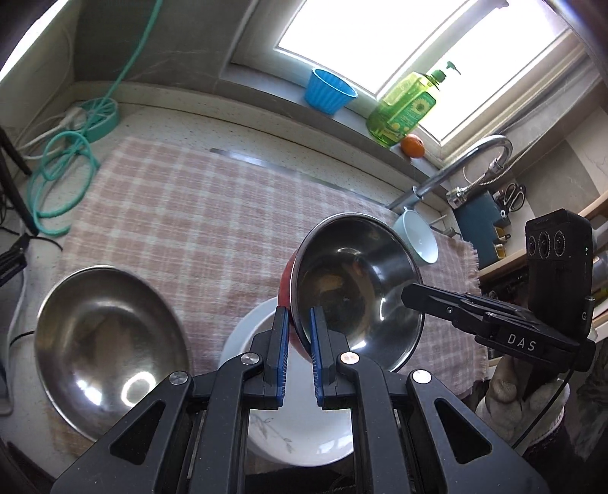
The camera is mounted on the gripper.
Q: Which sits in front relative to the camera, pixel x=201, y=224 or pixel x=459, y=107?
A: Pixel x=201, y=224
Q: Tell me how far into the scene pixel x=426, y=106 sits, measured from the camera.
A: 0.392 m
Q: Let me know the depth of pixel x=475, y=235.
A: 0.610 m
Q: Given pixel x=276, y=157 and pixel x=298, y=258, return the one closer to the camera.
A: Pixel x=298, y=258
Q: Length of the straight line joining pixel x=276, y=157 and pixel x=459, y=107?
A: 0.649 m
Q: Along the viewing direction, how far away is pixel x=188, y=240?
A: 0.247 m
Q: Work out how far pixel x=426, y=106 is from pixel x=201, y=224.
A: 0.514 m
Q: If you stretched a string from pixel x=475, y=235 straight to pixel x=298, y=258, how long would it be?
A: 0.761 m
